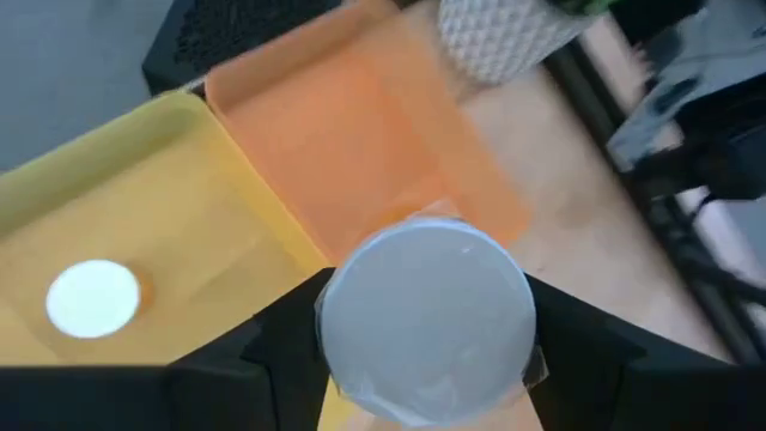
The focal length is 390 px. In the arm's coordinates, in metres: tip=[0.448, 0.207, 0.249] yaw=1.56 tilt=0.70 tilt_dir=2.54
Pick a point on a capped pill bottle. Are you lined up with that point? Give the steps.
Capped pill bottle: pixel (426, 314)
Going straight down, the gripper lands at: (421, 286)
Offset right in the picture: about -0.013 m
Offset up in the picture: about -0.007 m
Picture right, in the arm's axes = (cos(yaw), sin(yaw)) = (cos(1.56), sin(1.56)) = (0.011, 1.000)
Picture up, in the arm's axes = (-sin(yaw), cos(yaw)) = (-1.000, 0.011)
Move = offset right * picture right + offset up * picture up = -0.013 * (0.011, 1.000) + (-0.007) * (-1.000, 0.011) = (0.007, -0.013) m
Target = tip + move = (0.448, 0.207) + (0.007, -0.013) = (0.455, 0.194) m
Distance to move = sqrt(0.007^2 + (-0.013)^2) = 0.015 m
Lined up (within 0.02 m)? 0.015 < 0.02, so yes
